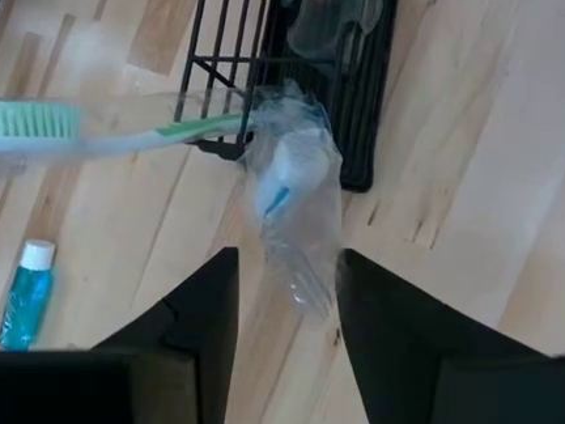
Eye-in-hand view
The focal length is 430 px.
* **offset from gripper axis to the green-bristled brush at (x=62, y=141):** left: 68 millimeters, up: 24 millimeters
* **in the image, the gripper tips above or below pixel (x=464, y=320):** above
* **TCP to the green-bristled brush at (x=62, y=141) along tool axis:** 32 millimeters
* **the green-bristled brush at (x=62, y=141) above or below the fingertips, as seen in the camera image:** above
